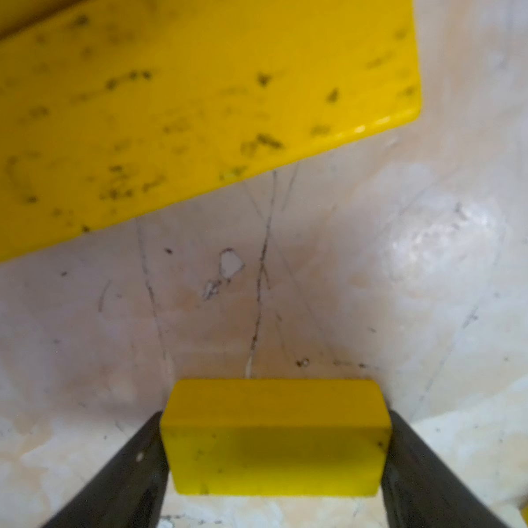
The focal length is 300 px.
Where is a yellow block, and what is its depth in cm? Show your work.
Position in the image: (254, 437)
Opposite edges: (162, 437), (390, 438)
Apparent size = sqrt((390 - 162)**2 + (438 - 437)**2) = 228 px
True size ~ 6.1 cm
Depth = focal length * true size / apparent size = 300 * 6.1 / 228 = 8.0 cm
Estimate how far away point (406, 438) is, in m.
0.078
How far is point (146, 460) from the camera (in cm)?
7.9
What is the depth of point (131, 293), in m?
0.079
